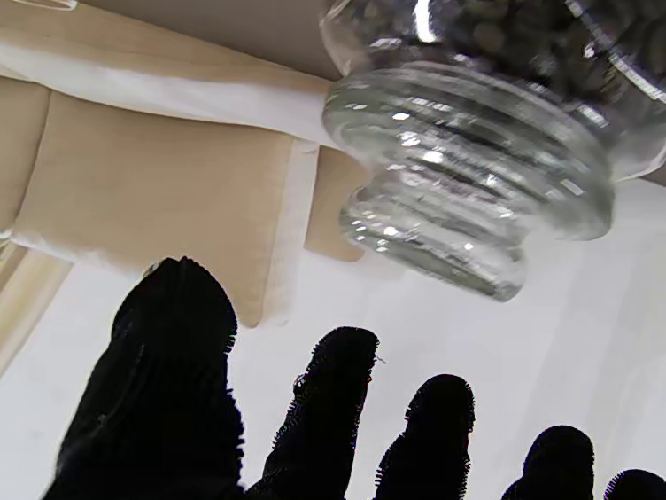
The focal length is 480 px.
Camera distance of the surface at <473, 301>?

17.4in.

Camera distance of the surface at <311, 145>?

20.9in.

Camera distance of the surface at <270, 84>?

20.9in.

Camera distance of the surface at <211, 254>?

20.5in.

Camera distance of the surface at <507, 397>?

16.4in.

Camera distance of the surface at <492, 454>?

16.1in.

